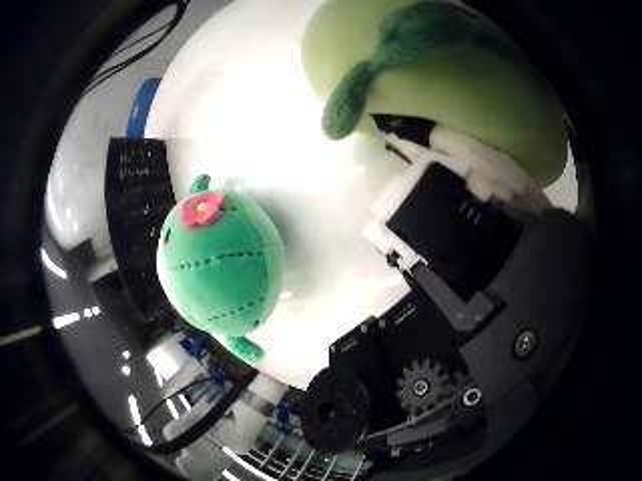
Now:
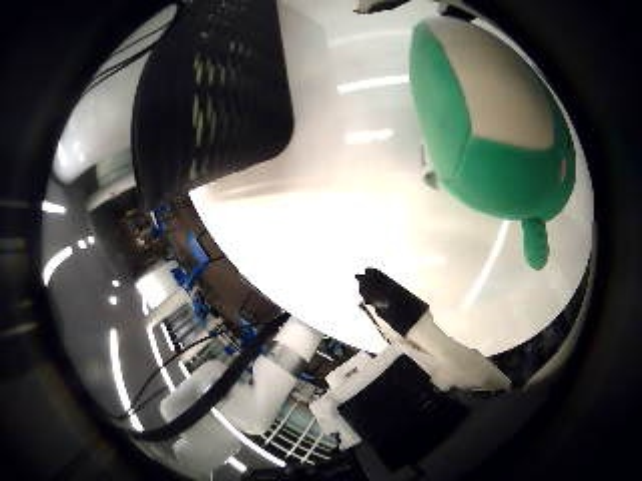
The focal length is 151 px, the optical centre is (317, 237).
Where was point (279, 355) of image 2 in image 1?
[251, 400]
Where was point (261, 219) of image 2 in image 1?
hidden
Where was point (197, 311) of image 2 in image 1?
[214, 379]
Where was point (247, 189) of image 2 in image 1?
hidden
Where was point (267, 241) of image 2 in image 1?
hidden
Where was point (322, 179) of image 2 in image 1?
hidden
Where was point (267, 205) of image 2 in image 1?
hidden
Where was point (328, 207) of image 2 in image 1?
hidden
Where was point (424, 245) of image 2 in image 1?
[271, 324]
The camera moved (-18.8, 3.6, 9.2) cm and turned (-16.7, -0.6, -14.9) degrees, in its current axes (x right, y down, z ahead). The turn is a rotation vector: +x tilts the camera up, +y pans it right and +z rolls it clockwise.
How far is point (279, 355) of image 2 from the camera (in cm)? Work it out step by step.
Same point in image 1: (251, 400)
Lens distortion: too large to triangulate
Estimated depth ≈ 24.8 cm
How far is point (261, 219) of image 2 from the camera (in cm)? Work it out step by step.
Same point in image 1: hidden, so can't triangulate
Estimated depth ≈ 22.0 cm
